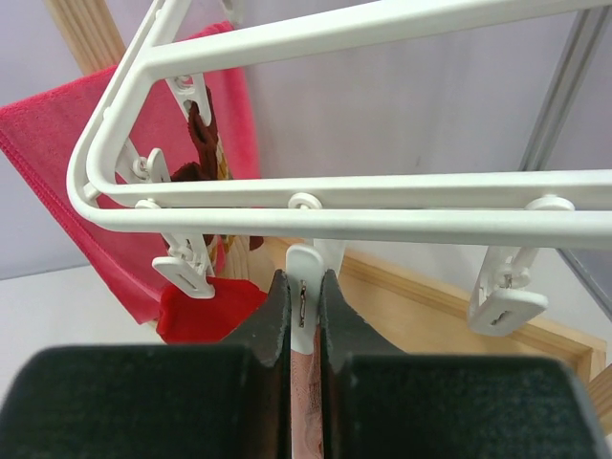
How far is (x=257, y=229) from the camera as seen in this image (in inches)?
4.92

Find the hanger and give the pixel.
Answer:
(382, 205)

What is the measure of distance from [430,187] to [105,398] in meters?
0.10

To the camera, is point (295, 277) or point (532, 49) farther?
point (532, 49)

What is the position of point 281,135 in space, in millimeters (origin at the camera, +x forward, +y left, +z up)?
(577, 46, 148)

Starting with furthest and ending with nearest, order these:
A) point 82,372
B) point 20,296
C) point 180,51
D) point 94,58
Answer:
point 20,296 > point 94,58 > point 180,51 > point 82,372

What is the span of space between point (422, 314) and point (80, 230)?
0.44m

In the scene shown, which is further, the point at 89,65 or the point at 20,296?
the point at 20,296

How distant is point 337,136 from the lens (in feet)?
1.95

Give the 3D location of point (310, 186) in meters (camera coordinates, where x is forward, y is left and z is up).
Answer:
(0.122, 0.000, 0.014)

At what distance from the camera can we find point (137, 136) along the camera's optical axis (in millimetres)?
391

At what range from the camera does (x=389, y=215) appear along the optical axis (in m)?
0.11

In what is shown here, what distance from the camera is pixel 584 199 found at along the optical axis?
9.8 centimetres

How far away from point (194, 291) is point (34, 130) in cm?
24.9

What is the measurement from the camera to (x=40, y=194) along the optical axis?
343mm

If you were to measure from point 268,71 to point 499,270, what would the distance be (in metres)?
0.46

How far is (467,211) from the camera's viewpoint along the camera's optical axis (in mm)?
103

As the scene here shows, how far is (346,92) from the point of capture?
54.2 cm
